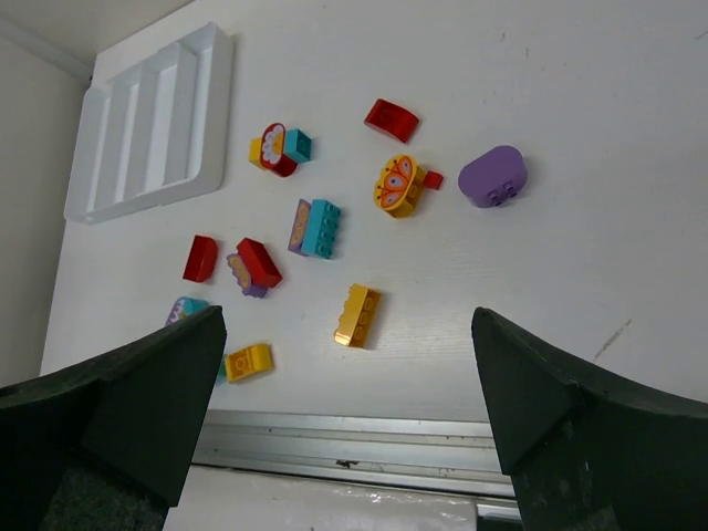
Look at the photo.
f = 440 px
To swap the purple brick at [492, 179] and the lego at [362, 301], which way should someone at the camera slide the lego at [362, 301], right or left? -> right
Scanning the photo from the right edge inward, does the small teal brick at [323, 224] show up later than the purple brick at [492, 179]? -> yes
